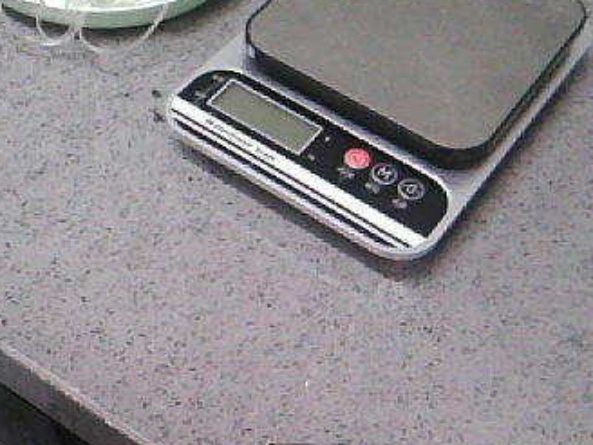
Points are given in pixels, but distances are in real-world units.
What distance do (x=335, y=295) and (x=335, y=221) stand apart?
0.033 meters

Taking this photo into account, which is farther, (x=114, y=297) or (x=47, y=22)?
(x=47, y=22)

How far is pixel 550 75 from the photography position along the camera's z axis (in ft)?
1.510

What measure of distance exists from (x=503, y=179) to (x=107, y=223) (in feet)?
0.641

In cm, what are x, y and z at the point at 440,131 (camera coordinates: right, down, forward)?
(6.5, -4.1, 41.8)

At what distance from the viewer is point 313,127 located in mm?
429

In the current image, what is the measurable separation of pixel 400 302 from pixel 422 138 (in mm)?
77

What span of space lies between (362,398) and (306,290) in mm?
57

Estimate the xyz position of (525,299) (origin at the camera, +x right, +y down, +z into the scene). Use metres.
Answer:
(0.102, 0.035, 0.409)

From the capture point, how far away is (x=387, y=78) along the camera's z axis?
17.20 inches

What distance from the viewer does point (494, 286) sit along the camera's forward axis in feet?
1.348

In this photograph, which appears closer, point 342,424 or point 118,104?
point 342,424

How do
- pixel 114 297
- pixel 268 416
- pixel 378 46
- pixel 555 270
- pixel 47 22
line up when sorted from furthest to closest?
pixel 47 22 → pixel 378 46 → pixel 555 270 → pixel 114 297 → pixel 268 416

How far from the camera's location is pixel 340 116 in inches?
17.13

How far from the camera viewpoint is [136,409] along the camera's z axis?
352mm

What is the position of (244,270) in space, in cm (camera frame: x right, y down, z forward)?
(-2.3, 2.2, 40.0)

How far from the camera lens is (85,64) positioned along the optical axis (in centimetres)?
47.2

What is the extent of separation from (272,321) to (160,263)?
0.190ft

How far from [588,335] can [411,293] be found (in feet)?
0.254

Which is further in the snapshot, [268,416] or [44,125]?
[44,125]

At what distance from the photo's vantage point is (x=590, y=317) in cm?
40.7

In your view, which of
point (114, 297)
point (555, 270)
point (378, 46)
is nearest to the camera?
point (114, 297)

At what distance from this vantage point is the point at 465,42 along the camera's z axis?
45.8 centimetres
